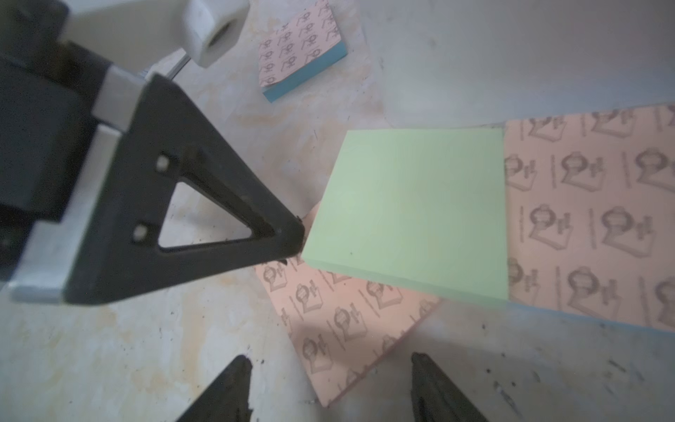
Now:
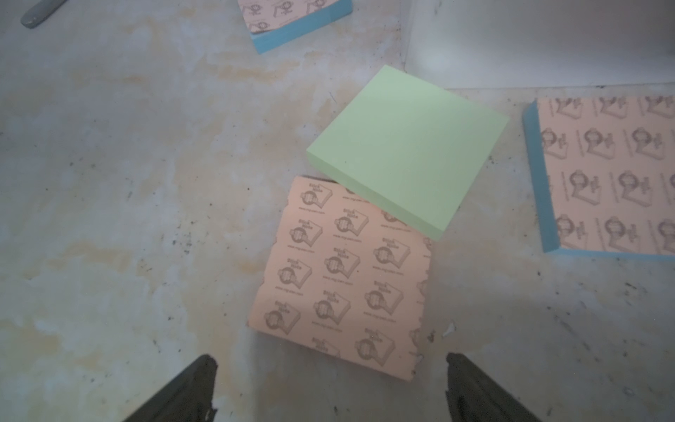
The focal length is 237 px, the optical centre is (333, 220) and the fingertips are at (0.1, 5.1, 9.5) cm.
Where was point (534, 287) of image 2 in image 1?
[474, 342]
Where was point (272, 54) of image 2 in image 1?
[280, 100]
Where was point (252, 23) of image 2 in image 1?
[263, 79]
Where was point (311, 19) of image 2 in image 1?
[309, 68]
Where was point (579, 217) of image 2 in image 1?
[533, 263]
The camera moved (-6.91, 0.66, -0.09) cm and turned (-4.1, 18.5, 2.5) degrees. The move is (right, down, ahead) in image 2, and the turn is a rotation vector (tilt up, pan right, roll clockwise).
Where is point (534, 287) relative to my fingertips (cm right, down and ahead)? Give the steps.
Match in image 1: (474, 342)
Lens distortion: small
Corrected for the turn = (474, 342) rotated by (4.1, -18.5, -2.5) degrees = (386, 304)
Shift in x = 386 − 534 = -148 px
Pixels from centre = 386 − 333 = 53 px
Depth = (focal length × move right − pixels from centre × move ahead) / shift = (237 × (-6.91) − 53 × (-0.09)) / (-148) = (-1637.67 − (-4.77)) / (-148) = -1632.9 / (-148) = 11.0 cm
Right of the camera ≈ 9.4 cm
Down from the camera ≈ 2.9 cm
From the fingertips = (right, down, depth) − fingertips = (9.4, 2.9, 11.0) − (0.1, 5.1, 9.5) = (9.3, -2.2, 1.5) cm
Would the fingertips close on that exact spot? no
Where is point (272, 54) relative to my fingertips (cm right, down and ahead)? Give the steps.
Match in image 1: (280, 100)
Lens distortion: small
Corrected for the turn = (280, 100) rotated by (4.1, -18.5, -2.5) degrees = (178, 63)
Shift in x = 178 − 272 = -94 px
Pixels from centre = 178 − 333 = -155 px
Depth = (focal length × move right − pixels from centre × move ahead) / shift = (237 × (-6.91) − (-155) × (-0.09)) / (-94) = (-1637.67 − 13.95) / (-94) = -1651.62 / (-94) = 17.6 cm
Right of the camera ≈ -4.5 cm
Down from the camera ≈ -11.5 cm
From the fingertips = (right, down, depth) − fingertips = (-4.5, -11.5, 17.6) − (0.1, 5.1, 9.5) = (-4.6, -16.6, 8.1) cm
Would the fingertips close on that exact spot? no
